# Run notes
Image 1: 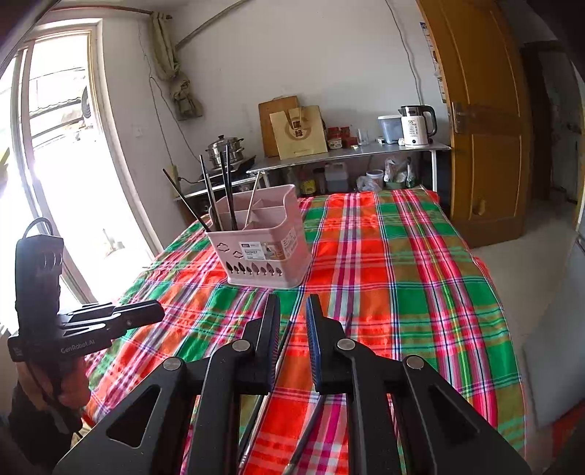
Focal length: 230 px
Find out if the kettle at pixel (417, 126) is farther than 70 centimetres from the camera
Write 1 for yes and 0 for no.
1
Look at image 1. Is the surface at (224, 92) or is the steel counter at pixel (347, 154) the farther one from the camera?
the surface at (224, 92)
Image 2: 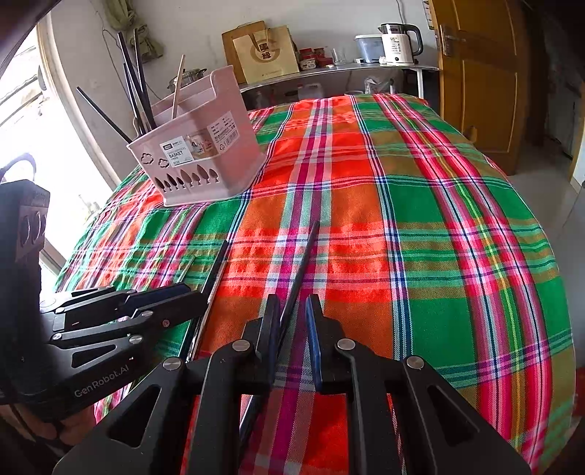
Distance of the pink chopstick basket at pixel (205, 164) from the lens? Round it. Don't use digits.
twenty-two centimetres
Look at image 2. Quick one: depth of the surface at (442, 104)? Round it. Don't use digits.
eighty-three centimetres
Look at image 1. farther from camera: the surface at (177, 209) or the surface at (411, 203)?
the surface at (177, 209)
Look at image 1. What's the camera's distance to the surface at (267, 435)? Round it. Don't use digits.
seventeen centimetres
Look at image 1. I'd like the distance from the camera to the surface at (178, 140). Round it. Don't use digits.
one hundred fifty centimetres
